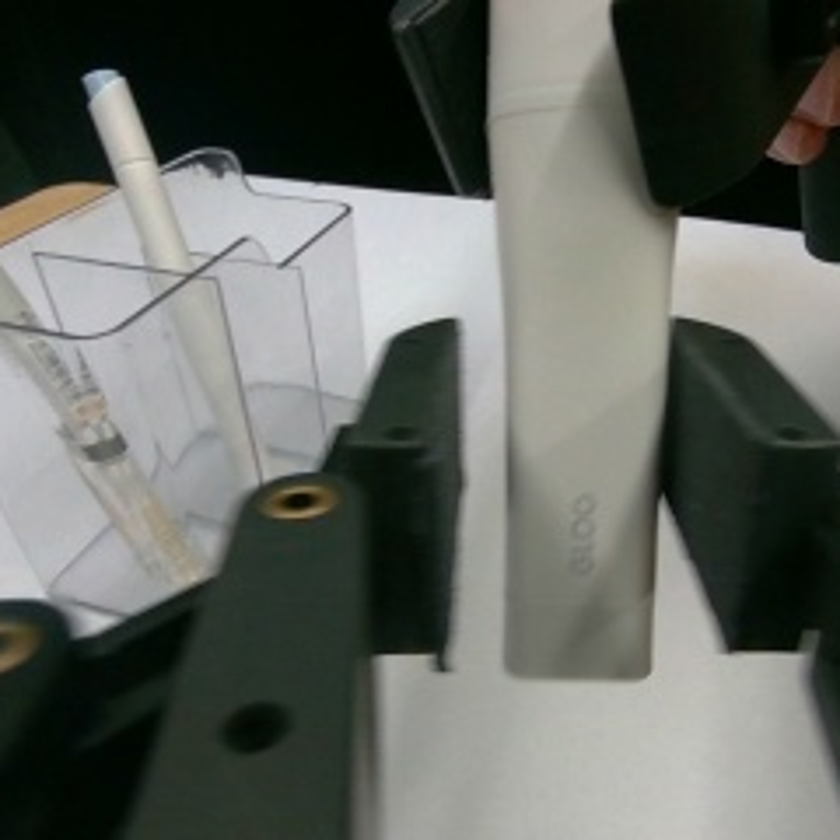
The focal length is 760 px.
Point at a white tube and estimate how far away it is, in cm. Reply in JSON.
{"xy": [586, 232], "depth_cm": 8.0}
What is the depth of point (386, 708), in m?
0.207
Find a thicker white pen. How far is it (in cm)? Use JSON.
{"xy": [110, 103], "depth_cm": 22.7}
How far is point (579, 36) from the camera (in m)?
0.075
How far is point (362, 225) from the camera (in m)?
0.483
